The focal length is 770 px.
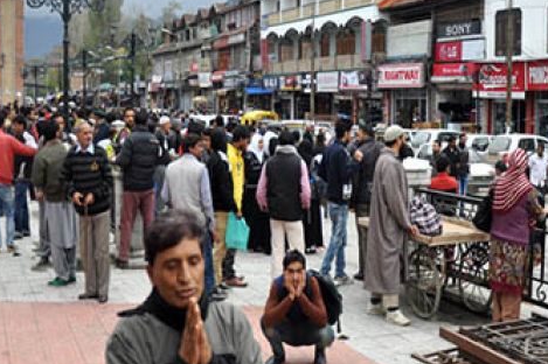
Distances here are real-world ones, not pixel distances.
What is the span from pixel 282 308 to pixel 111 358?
3646 mm

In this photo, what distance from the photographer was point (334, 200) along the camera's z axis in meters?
9.44

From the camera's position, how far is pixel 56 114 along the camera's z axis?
18179 millimetres

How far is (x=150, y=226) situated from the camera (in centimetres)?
260

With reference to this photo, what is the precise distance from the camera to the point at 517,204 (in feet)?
23.1

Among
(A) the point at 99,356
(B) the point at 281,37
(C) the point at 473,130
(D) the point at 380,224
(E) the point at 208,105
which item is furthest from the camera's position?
(E) the point at 208,105

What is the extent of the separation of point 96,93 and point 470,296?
61.5 metres

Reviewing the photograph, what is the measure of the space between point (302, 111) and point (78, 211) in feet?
149

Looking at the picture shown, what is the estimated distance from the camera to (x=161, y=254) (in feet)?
8.17

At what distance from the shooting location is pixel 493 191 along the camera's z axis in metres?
7.19

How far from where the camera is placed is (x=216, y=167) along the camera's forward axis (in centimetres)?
868

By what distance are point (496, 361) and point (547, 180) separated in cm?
1576

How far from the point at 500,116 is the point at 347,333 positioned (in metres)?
28.9

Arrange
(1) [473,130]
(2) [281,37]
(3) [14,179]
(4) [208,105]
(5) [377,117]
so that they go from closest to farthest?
(3) [14,179] < (1) [473,130] < (5) [377,117] < (2) [281,37] < (4) [208,105]

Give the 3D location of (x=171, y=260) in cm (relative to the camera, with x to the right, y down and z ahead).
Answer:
(-33, 25, 246)

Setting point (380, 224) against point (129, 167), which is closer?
point (380, 224)

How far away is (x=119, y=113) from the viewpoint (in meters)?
20.4

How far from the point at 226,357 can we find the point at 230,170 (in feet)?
22.3

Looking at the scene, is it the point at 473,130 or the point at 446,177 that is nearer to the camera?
the point at 446,177

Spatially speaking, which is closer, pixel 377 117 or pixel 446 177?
pixel 446 177

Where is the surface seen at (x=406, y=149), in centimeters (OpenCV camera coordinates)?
(205, -50, 1221)

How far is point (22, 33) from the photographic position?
7568 centimetres

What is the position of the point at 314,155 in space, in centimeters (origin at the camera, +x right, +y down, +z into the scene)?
(80, -52, 1534)
